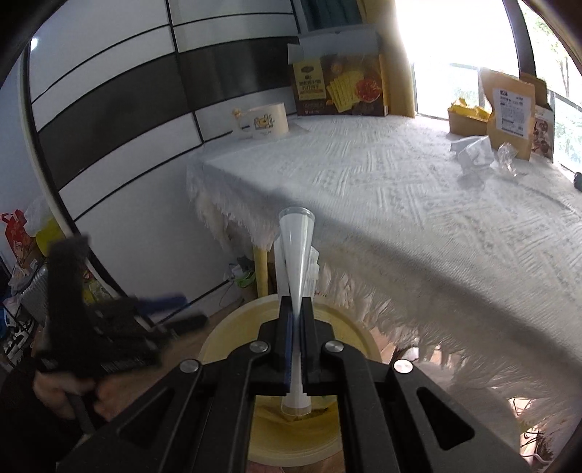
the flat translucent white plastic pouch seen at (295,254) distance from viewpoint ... 0.13 metres
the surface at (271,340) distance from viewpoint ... 0.08 metres
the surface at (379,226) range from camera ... 0.18 metres
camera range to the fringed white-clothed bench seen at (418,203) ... 0.19 metres
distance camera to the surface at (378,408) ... 0.04 metres
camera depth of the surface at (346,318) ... 0.27 metres
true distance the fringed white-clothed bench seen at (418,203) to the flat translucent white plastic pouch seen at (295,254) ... 0.14 metres
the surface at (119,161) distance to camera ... 0.52 metres
